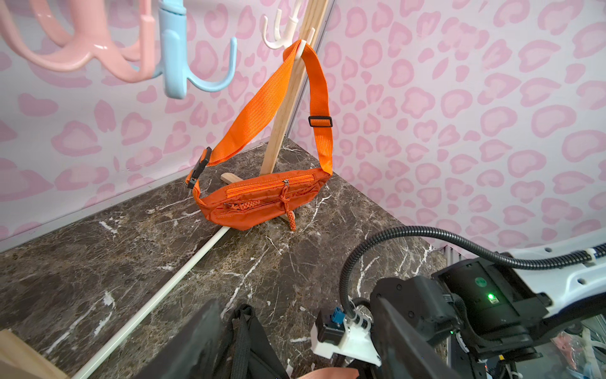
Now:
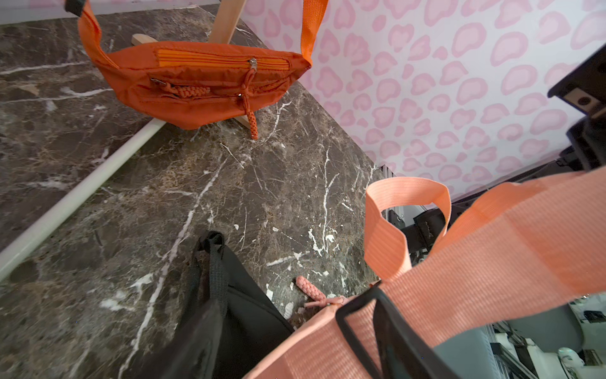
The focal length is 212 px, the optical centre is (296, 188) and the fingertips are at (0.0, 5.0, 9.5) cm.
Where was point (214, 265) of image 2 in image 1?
[241, 331]
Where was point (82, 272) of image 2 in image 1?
[169, 323]
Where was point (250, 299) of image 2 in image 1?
[268, 367]
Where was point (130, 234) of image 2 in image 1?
[198, 301]
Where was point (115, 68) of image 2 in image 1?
[204, 205]
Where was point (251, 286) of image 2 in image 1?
[270, 356]
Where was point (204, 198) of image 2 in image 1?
[247, 278]
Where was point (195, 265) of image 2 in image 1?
[230, 329]
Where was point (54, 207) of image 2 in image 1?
[168, 281]
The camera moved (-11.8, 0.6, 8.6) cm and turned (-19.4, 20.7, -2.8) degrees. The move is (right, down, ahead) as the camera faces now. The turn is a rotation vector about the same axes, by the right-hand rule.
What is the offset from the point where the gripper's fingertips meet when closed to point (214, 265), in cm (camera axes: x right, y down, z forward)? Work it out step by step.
Match in image 1: (241, 331)
Lens distortion: small
With the camera's turn undone = (241, 331) rotated by (19.4, -20.7, 2.8) degrees = (158, 253)
Shift in x = 158 - 214 = -56 px
Pixels from centre = 158 - 296 = -138 px
Depth = (focal length * move right - pixels from centre * move ahead) / shift = (212 * (-11.8) - (-138) * 8.6) / (-56) = (-2501.6 - (-1186.8)) / (-56) = -1314.8 / (-56) = 23.5 cm
Right of the camera ~ -9.0 cm
Down from the camera ~ 7.9 cm
Offset = (right, down, depth) - fingertips = (-9.0, 7.9, 23.5) - (0.0, 5.0, 9.5) = (-9.0, 2.9, 14.0) cm
Between the fingers? no
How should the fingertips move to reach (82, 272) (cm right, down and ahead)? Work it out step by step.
Match in image 1: (169, 323)
Lens distortion: small, but non-square pixels can throw off triangulation
Estimated depth ~ 19.6 cm
Right of the camera ~ -19.8 cm
Down from the camera ~ 7.3 cm
Offset = (right, down, depth) - fingertips = (-19.8, 7.3, 19.6) - (0.0, 5.0, 9.5) = (-19.8, 2.3, 10.1) cm
Between the fingers? no
